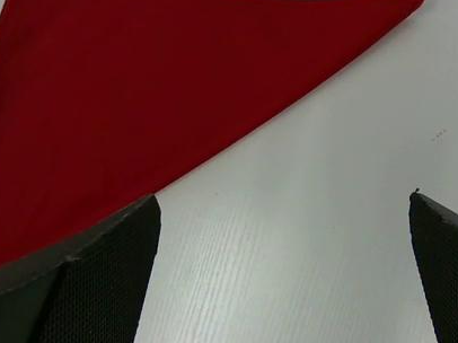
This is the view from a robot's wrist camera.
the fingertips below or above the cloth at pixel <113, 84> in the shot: below
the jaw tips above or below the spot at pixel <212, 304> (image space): above
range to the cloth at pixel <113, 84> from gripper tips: 351 mm
